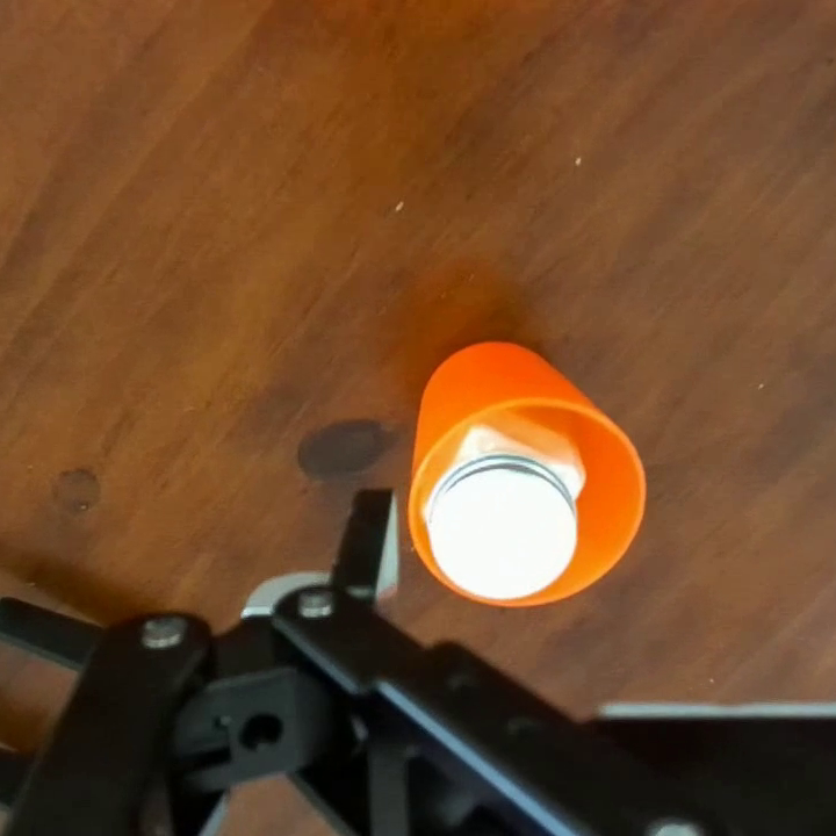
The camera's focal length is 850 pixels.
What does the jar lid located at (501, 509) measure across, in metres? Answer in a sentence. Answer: The estimated width of the jar lid located at (501, 509) is 0.043 m.
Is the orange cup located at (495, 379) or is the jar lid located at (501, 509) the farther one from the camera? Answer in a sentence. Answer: Comparing the jar lid located at (501, 509) and the orange cup located at (495, 379), the more distant object is the orange cup.
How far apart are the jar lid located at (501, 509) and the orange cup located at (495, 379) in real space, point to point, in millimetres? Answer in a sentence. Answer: The segment joining the jar lid located at (501, 509) and the orange cup located at (495, 379) has a length of 55 mm.
